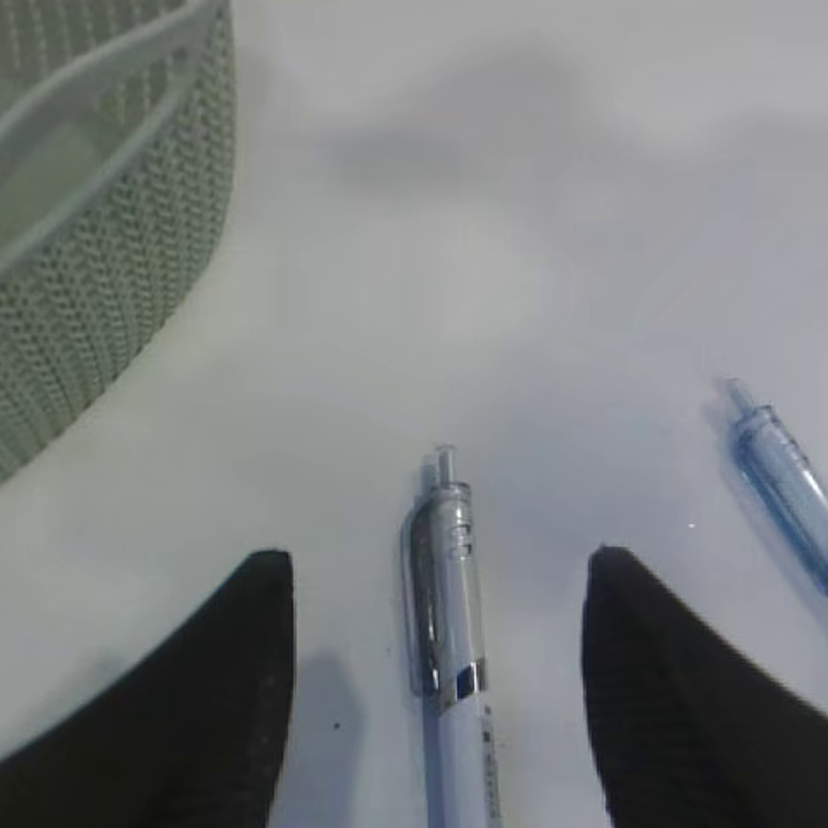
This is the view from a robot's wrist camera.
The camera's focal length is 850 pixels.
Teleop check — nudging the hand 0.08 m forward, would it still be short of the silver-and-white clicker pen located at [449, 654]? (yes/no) no
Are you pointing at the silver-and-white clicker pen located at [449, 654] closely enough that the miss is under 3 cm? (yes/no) no
